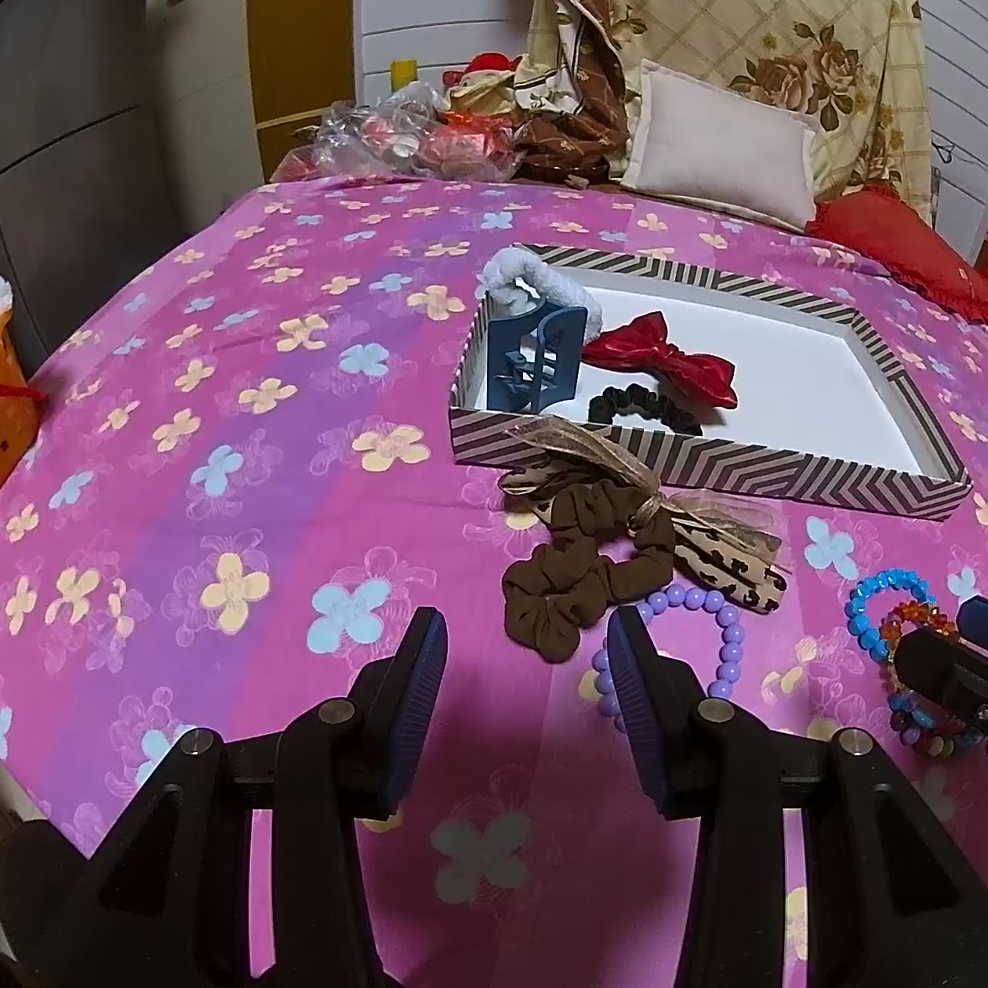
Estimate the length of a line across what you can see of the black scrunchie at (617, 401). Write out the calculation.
True size ≈ 5.8 cm
Opposite edges: (591, 400), (691, 412)
Size in pixels = √((691 − 591)² + (412 − 400)²) = 101 px
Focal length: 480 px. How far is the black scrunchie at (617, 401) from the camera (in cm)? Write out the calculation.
Depth = focal length × true size ÷ size in pixels = 480 × 5.8 ÷ 101 = 27.6 cm
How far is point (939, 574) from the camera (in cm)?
21.2
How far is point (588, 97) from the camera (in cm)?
71.0
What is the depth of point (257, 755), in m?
0.06
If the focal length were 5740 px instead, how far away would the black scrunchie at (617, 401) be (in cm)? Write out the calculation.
Depth = focal length × true size ÷ size in pixels = 5740 × 5.8 ÷ 101 = 329.6 cm
